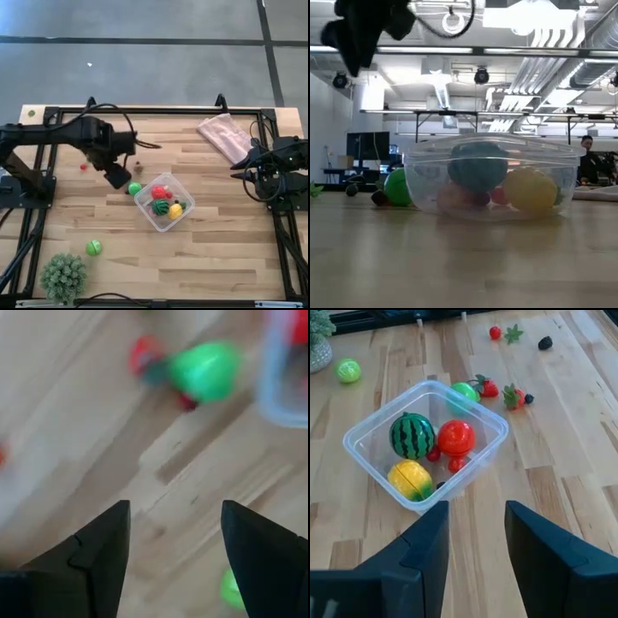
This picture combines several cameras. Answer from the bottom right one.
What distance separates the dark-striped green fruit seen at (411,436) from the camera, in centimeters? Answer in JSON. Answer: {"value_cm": 36.9}
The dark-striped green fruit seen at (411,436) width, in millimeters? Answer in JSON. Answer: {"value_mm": 62}
